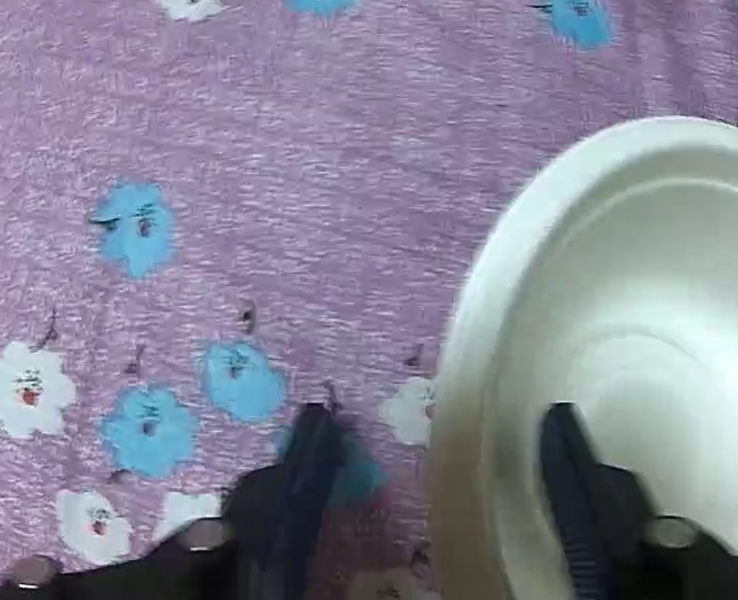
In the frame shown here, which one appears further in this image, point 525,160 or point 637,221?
point 525,160

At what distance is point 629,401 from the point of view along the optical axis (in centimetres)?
12.9

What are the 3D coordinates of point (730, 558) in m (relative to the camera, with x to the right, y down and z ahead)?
(0.048, 0.037, 0.066)

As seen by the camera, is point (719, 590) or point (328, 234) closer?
point (719, 590)

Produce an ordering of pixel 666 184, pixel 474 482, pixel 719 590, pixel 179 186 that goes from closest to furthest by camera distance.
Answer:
pixel 719 590 → pixel 474 482 → pixel 666 184 → pixel 179 186

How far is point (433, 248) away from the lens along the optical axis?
0.473 feet

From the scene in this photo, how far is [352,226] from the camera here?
14.4 cm

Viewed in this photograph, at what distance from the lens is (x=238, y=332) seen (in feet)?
0.439

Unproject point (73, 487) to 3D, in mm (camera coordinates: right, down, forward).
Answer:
(-68, 43, 120)

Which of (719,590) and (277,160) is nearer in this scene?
(719,590)

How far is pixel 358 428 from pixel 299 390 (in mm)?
15

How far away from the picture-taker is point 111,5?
0.156 meters

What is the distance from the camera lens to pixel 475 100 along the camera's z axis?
15.9cm

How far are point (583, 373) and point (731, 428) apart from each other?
0.144 feet

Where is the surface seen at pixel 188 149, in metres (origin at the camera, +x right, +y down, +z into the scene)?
(-0.047, -0.038, 0.145)

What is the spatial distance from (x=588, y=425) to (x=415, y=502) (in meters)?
0.042

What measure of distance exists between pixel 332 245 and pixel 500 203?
0.146 feet

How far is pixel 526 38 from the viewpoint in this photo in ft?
0.551

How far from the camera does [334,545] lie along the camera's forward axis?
0.123 meters

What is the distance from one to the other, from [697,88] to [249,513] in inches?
7.23

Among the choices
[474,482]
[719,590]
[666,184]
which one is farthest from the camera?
[666,184]

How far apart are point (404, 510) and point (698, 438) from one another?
0.072 meters

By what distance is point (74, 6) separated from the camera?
0.508 feet
